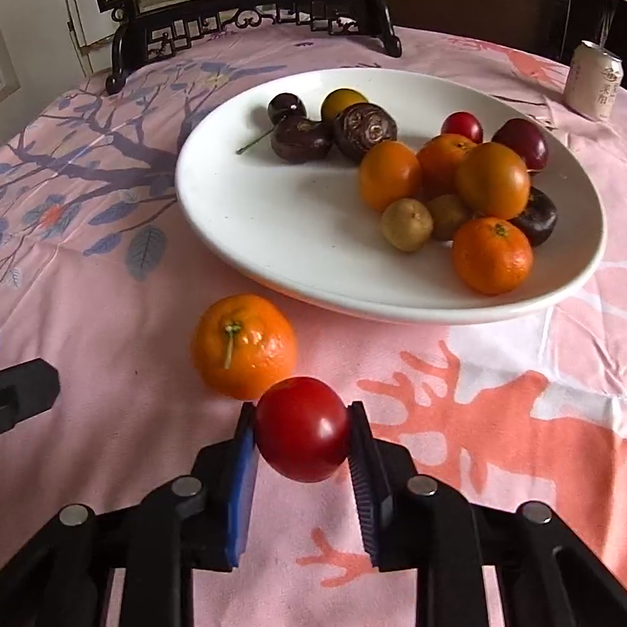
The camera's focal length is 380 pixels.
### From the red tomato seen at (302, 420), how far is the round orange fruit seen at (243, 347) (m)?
About 0.041m

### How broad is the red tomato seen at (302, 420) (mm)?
About 27mm

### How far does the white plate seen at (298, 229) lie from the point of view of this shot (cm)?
About 20.0cm

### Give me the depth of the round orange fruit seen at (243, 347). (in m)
About 0.134m

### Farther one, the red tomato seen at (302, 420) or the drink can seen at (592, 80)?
The drink can

